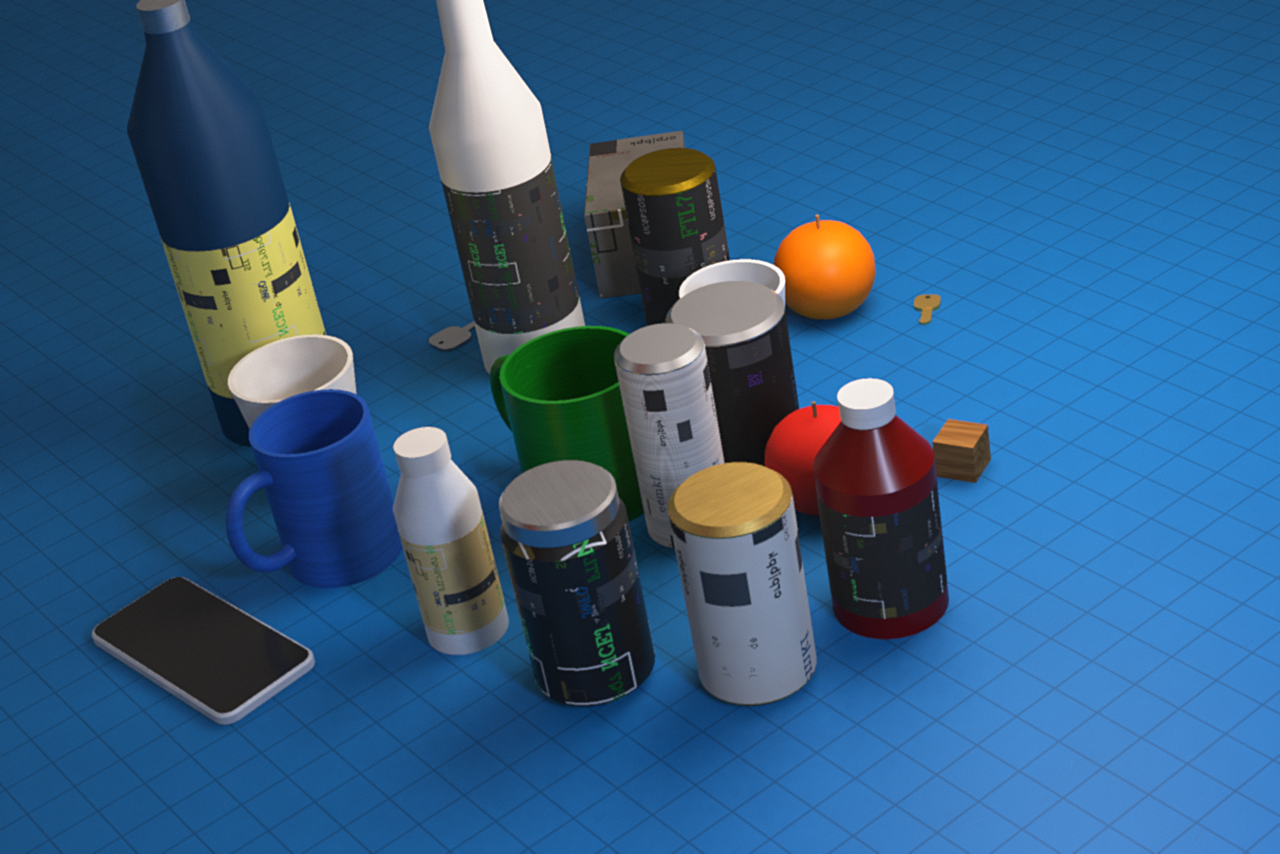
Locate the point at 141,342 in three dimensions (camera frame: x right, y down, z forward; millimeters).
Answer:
(-381, -65, 1638)

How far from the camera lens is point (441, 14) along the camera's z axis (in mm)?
1380

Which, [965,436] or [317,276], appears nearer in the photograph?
[965,436]

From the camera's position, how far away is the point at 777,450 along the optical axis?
1.28m

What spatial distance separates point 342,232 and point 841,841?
2.734 ft

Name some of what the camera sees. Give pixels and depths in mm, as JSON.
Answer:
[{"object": "can", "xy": [672, 223], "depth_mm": 1454}, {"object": "bottle", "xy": [446, 546], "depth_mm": 1210}]

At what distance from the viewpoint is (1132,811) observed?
1061 millimetres

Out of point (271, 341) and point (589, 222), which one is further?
point (589, 222)

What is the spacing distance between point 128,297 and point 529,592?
0.68 m

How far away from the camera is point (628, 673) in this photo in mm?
1183

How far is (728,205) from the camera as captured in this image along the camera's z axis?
167.2 cm

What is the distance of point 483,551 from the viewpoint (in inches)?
48.37

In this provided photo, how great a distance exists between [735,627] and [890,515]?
0.341 feet

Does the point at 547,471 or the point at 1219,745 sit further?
the point at 547,471

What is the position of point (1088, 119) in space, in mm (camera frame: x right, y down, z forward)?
(355, -243, 1697)

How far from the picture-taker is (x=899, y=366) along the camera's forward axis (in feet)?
4.71

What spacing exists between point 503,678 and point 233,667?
165 mm

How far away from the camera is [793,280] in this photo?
147.1 cm
